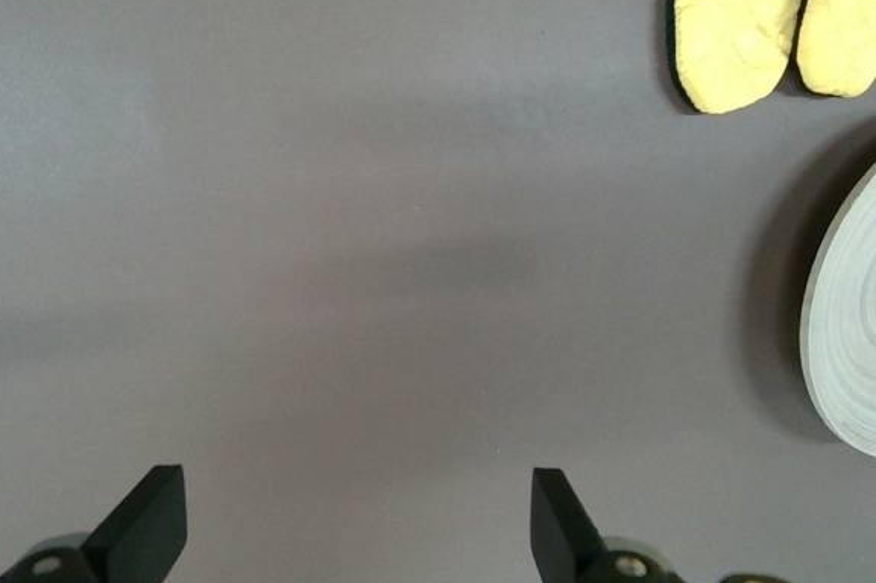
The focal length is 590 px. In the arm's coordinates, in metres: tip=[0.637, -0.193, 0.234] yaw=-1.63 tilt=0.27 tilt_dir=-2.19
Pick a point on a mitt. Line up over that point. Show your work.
Mitt: at (762, 0)
Where the gripper would land: (298, 296)
Error right in the picture ≈ 0.317 m
Error up in the picture ≈ 0.188 m
Picture right, in the arm's axes = (cos(yaw), sin(yaw)) = (cos(-1.63), sin(-1.63)) = (-0.059, -0.998)
Picture up, in the arm's axes = (-sin(yaw), cos(yaw)) = (0.998, -0.059)
Move = error right × picture right + error up × picture up = 0.317 × (-0.059, -0.998) + 0.188 × (0.998, -0.059) = (0.169, -0.327) m
New position = tip + move = (0.637, -0.193) + (0.169, -0.327) = (0.806, -0.520) m
Length of the move = √(0.169² + (-0.327)²) = 0.368 m
Lined up before the move (within 0.02 m)? 0.368 ≥ 0.02, so no
